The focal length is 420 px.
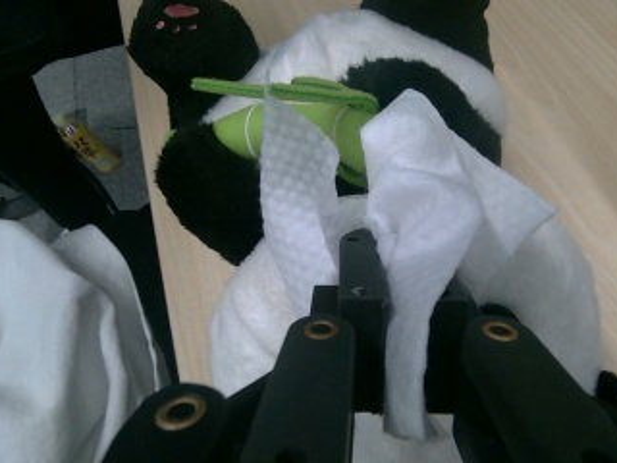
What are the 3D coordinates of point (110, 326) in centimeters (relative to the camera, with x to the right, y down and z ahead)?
(-13.8, 6.7, 30.5)

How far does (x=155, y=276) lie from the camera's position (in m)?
0.353

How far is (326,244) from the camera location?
0.102 meters

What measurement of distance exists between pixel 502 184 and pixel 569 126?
18.3 centimetres

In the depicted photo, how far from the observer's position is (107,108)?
4.545 feet

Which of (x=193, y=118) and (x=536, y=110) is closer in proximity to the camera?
(x=193, y=118)

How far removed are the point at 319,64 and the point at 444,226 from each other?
0.321 ft

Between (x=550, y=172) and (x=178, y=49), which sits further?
(x=550, y=172)

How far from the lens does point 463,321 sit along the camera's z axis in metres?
0.075

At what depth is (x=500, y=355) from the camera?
0.062 m

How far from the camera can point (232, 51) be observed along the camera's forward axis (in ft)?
0.544

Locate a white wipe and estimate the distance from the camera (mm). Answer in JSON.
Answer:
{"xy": [417, 211], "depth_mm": 90}

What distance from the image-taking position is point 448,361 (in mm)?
76

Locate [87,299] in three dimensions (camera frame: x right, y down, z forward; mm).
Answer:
(-153, 48, 304)

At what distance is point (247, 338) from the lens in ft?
0.389

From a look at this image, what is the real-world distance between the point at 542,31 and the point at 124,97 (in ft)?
4.532

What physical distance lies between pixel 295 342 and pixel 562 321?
7.7 centimetres

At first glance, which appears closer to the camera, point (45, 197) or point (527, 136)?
point (527, 136)
